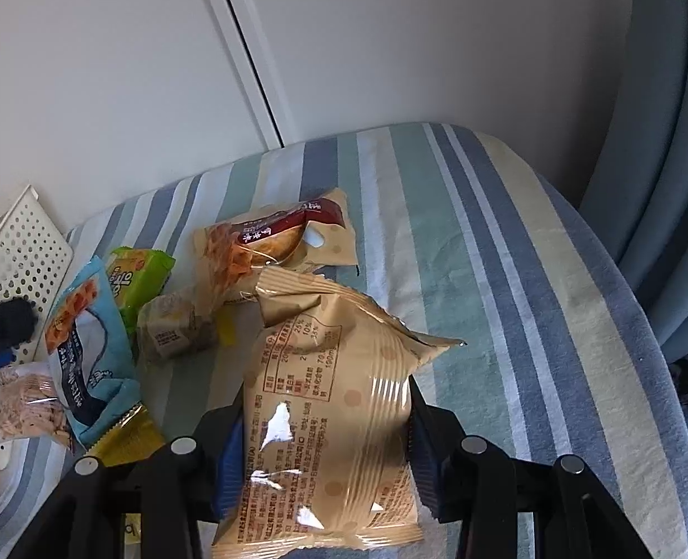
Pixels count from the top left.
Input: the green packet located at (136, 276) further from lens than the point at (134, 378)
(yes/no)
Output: Yes.
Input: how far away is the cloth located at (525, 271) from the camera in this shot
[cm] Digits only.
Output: 17.7
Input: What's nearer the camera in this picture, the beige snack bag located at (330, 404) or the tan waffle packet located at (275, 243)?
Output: beige snack bag
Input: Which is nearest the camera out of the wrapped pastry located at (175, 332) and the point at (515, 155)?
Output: wrapped pastry located at (175, 332)
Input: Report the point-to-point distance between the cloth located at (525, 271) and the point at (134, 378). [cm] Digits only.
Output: 22.8
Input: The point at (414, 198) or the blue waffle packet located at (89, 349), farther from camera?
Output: point at (414, 198)
